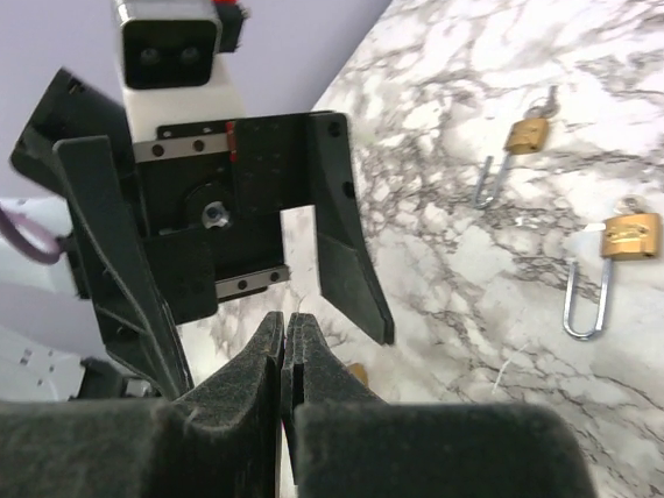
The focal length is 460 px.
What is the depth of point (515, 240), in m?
0.35
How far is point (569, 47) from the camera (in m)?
0.40
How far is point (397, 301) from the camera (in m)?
0.41
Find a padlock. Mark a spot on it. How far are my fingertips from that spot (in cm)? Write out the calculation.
Where the fingertips would meet: at (289, 320), depth ≈ 14.9 cm
Padlock: at (630, 237), depth ≈ 27.4 cm
Forward = object depth - fingertip depth = 27.4 - 14.9 = 12.5 cm
Right of the fingertips ≈ 20.0 cm
Down from the fingertips ≈ -3.4 cm
Straight-line distance = √(forward² + right² + down²) = √(12.5² + 20.0² + (-3.4)²) = 23.8 cm
